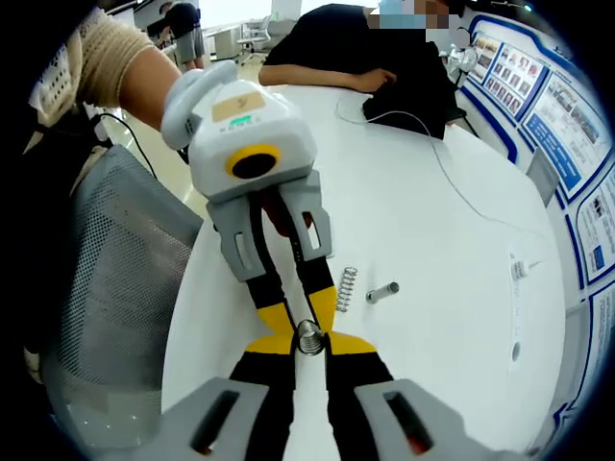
hey which is further back, the spot at pixel (213, 279) or the spot at pixel (193, 102)
a) the spot at pixel (213, 279)
b) the spot at pixel (193, 102)
Answer: a)
Find the distance between the spot at pixel (213, 279) and the spot at pixel (395, 272).
a) 0.229m
b) 0.457m
Answer: a)
Looking at this photo, what's the depth of the spot at pixel (356, 276)?
a) 0.238m
b) 0.501m
c) 0.054m
d) 0.113m
Answer: a)
The spot at pixel (311, 156) or the spot at pixel (270, 185), farther from camera?
a) the spot at pixel (311, 156)
b) the spot at pixel (270, 185)
Answer: b)
How far is it from the spot at pixel (356, 276) over to the spot at pixel (437, 282)?
a) 0.197m
b) 0.128m
Answer: b)
how far away is the spot at pixel (395, 272) from the camera in this shot
a) 0.247m
b) 0.481m
Answer: a)
